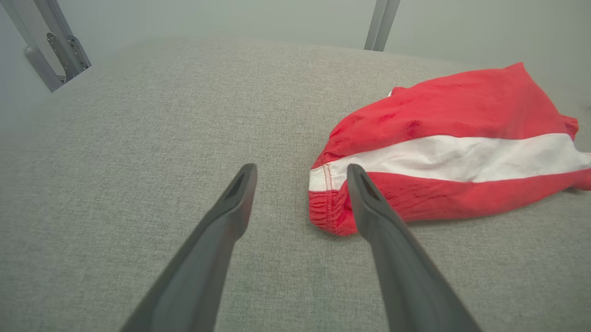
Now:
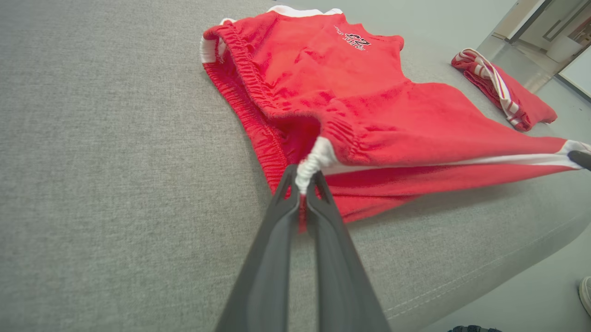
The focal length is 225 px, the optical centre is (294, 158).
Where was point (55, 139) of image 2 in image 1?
[267, 162]
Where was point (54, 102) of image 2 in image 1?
[263, 137]
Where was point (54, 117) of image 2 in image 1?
[264, 147]
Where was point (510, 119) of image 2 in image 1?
out of view
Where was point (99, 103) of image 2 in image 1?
[290, 140]
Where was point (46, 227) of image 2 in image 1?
[268, 222]
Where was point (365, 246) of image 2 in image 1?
[515, 291]
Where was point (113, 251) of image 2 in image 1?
[309, 247]
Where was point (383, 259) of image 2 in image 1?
[535, 308]
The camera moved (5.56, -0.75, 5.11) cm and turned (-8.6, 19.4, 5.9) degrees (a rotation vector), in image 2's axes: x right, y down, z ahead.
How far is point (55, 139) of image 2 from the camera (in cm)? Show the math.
In image 1: (267, 162)
Lens distortion: too large to triangulate
Depth by eye ~ 13.1 cm
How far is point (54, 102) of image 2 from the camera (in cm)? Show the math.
In image 1: (263, 137)
Lens distortion: too large to triangulate
Depth by eye ~ 14.3 cm
